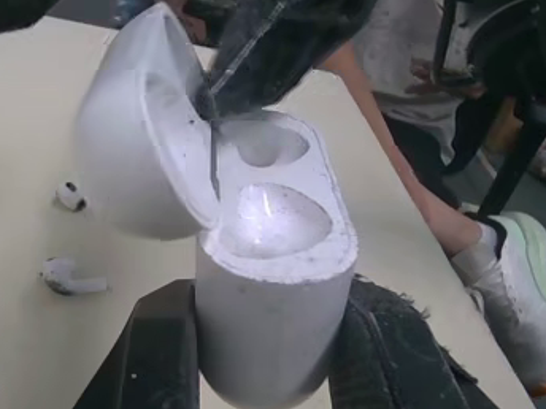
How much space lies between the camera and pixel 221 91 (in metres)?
0.091

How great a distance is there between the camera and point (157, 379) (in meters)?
0.067

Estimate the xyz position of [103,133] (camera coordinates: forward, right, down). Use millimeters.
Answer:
(71, -19, -8)

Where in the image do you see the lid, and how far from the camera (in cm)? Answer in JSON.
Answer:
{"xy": [129, 129], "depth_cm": 7.0}

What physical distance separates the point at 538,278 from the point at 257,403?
2.751 feet

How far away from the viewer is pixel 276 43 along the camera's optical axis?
0.303 ft

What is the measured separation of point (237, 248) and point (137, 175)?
15mm

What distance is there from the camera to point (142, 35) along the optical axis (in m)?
0.082

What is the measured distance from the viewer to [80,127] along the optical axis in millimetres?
74

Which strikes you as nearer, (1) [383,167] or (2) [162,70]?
(2) [162,70]

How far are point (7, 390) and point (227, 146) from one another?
0.572 ft

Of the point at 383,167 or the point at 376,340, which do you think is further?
the point at 383,167

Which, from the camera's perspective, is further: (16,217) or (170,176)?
(16,217)

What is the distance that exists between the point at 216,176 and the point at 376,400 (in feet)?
0.116

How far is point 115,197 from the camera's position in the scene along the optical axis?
7.4cm

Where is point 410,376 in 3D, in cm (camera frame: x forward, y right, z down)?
(6.8, 1.5, 1.9)

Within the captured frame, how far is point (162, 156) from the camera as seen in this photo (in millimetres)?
72

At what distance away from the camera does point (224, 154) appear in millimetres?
88
